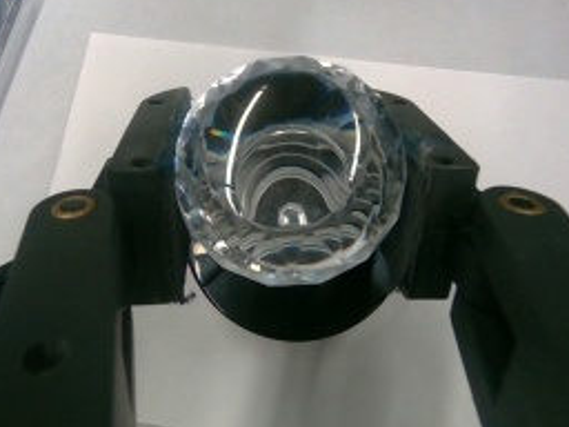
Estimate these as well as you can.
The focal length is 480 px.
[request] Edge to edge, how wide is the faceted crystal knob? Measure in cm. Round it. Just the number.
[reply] 4
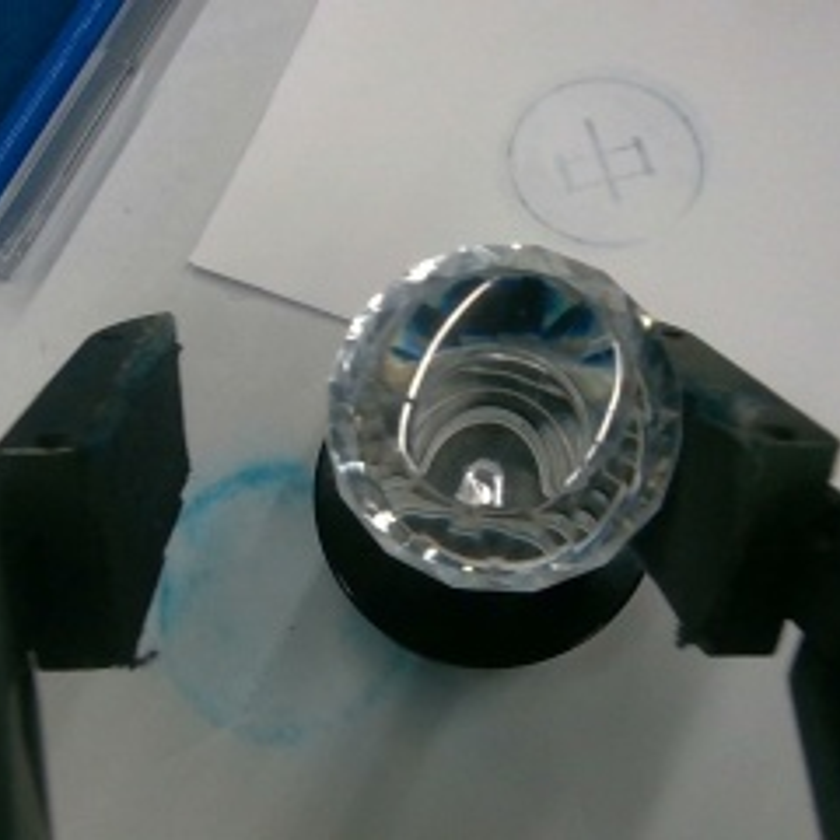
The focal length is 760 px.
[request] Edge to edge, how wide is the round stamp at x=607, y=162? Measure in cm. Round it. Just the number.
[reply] 4
